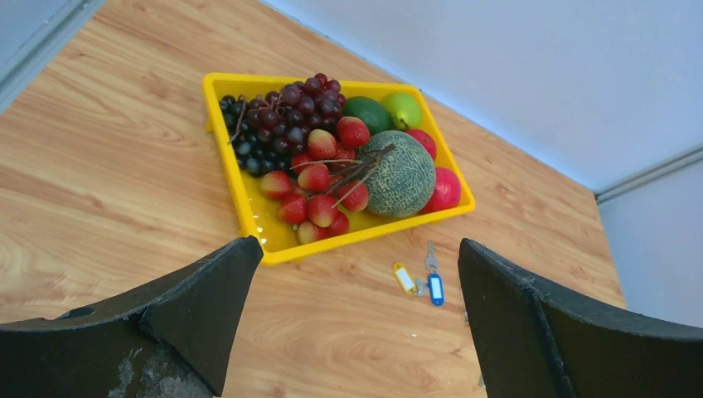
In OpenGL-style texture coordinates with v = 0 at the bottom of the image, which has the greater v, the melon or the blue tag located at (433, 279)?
The melon.
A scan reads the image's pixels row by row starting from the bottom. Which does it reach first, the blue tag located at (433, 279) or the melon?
The blue tag.
